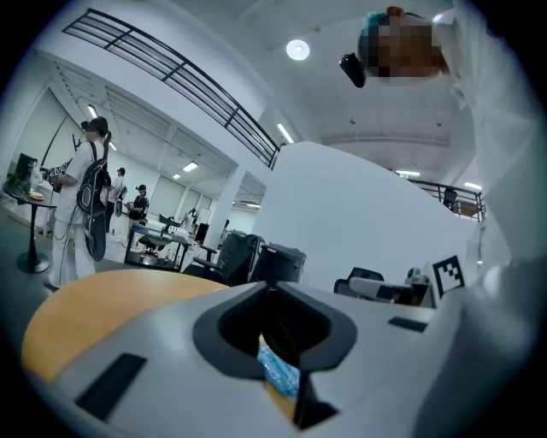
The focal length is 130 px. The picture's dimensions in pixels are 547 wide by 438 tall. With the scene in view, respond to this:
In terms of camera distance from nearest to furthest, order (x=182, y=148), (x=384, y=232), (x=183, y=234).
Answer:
1. (x=384, y=232)
2. (x=182, y=148)
3. (x=183, y=234)

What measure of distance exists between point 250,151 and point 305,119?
3.021 metres

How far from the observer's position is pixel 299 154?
9.328ft

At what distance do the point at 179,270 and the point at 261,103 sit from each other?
427.0cm

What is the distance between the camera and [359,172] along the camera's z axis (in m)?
1.913

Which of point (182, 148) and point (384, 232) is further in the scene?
point (182, 148)

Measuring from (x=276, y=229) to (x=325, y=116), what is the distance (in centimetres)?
439.3

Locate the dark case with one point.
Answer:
[296, 329]

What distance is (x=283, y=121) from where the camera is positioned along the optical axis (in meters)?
3.903

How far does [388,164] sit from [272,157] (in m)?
5.352

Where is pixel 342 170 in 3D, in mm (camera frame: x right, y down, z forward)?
(1253, -871, 2095)

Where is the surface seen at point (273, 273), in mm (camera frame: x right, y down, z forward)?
(0, 648, 1458)

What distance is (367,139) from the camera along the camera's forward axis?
3.797m

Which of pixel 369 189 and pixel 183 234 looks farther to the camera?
pixel 183 234

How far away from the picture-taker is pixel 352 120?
10.470ft

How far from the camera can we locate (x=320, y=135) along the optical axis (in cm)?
457.9

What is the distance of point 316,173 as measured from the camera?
2388 millimetres

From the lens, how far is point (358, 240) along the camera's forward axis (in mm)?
1648
